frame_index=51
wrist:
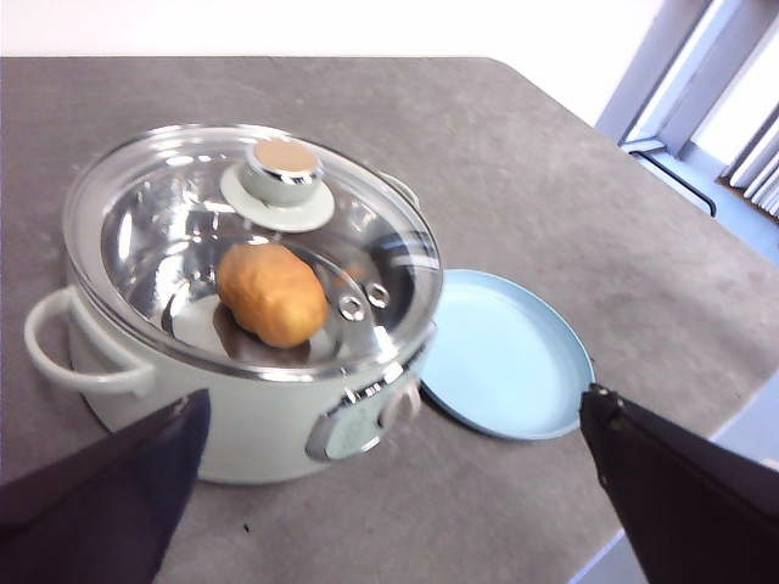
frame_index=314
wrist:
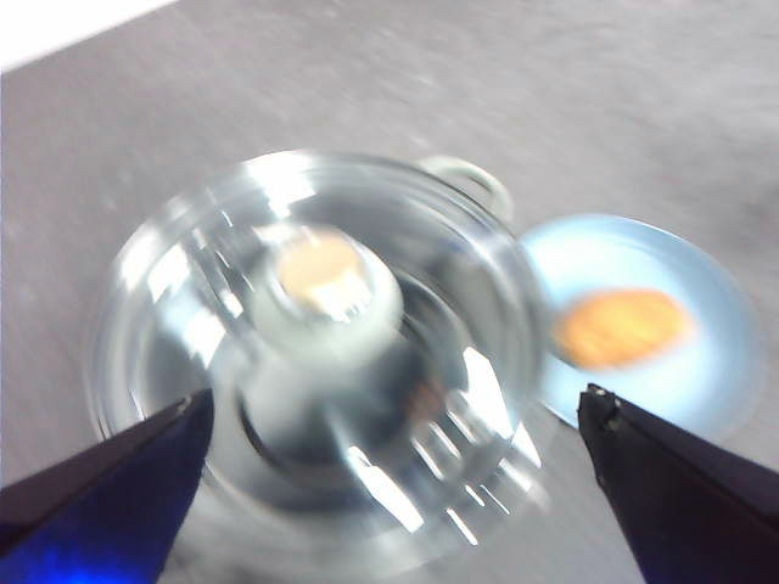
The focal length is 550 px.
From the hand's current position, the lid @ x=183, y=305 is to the left.
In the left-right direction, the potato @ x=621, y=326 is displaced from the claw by 17 cm right.
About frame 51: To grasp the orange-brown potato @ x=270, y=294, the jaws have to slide left.
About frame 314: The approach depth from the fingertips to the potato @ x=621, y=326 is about 26 cm.
